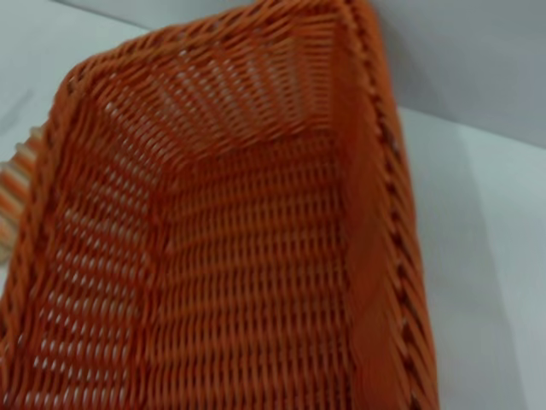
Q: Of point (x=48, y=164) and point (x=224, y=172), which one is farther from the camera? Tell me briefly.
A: Point (x=224, y=172), it's more distant.
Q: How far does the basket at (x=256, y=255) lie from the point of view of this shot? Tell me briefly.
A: It's roughly 31.7 centimetres from the lens.
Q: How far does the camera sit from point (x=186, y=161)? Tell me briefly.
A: The depth is 37.3 centimetres.
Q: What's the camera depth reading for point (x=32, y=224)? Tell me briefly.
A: 28.6 centimetres, roughly.
